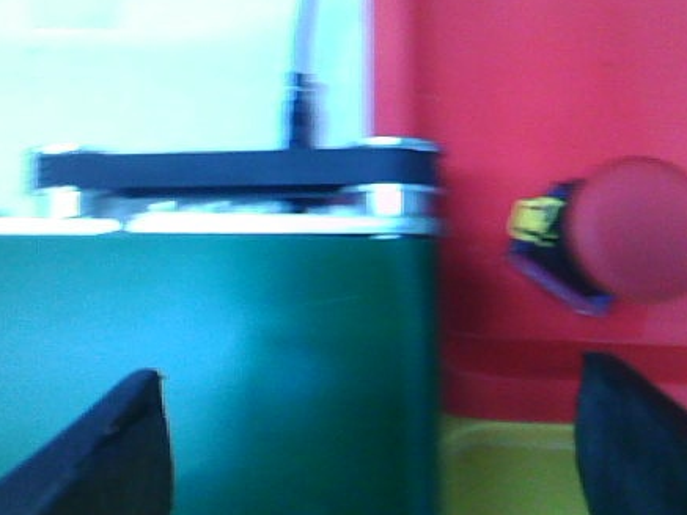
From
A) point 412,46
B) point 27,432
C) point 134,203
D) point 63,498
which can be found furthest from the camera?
point 412,46

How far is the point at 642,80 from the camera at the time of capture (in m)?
0.28

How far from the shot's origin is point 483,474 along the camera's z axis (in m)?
0.27

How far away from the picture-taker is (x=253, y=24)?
27.6cm

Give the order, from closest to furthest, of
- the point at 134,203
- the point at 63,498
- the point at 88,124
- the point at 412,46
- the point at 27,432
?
the point at 63,498 < the point at 27,432 < the point at 134,203 < the point at 412,46 < the point at 88,124

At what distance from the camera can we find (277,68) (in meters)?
0.28

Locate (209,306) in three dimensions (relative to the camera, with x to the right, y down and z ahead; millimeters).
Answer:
(-34, 12, 199)

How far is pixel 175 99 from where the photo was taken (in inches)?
10.78

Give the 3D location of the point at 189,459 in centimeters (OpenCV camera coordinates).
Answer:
(-3.8, 5.0, 19.7)

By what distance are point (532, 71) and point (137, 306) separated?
0.17m

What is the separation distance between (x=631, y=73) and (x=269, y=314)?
16.9cm

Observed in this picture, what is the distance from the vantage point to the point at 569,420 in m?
0.24

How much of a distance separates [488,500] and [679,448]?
190 mm

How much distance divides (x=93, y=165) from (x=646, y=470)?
0.582 feet

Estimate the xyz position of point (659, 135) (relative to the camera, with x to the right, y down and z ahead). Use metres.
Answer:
(0.115, -0.044, 0.278)

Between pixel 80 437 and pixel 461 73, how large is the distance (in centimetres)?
21.6

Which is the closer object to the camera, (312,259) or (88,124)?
(312,259)

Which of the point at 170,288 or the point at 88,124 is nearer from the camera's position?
the point at 170,288

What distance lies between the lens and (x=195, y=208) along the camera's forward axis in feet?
0.71

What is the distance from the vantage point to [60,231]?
0.20 metres

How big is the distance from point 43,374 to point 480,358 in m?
0.13

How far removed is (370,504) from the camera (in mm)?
198

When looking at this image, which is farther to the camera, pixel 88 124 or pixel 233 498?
pixel 88 124
